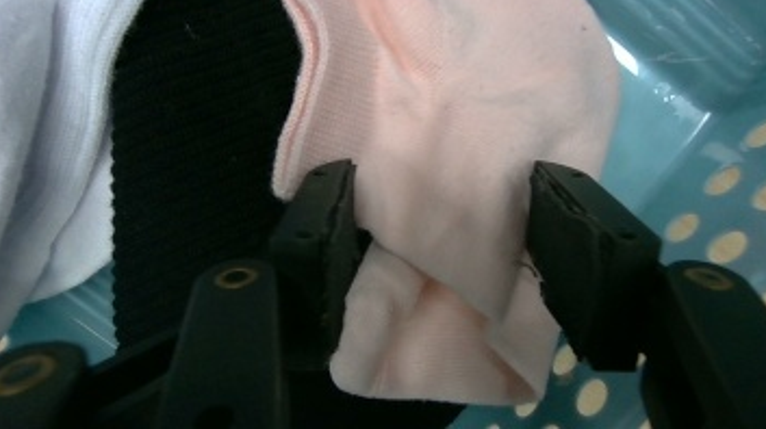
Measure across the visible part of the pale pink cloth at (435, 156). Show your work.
Actual size: about 7.3 cm
Edge pixels: (277, 164), (607, 148)
Size in pixels = sqrt((607 - 277)^2 + (164 - 148)^2) = 330 px
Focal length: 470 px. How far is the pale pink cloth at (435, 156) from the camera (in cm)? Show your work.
Depth = focal length * actual size / size in pixels = 470 * 7.3 / 330 = 10.4 cm
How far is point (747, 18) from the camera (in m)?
0.124
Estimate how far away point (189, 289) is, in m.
0.109
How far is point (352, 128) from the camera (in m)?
0.099
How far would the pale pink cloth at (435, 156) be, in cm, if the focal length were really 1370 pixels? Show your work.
Depth = focal length * actual size / size in pixels = 1370 * 7.3 / 330 = 30.3 cm
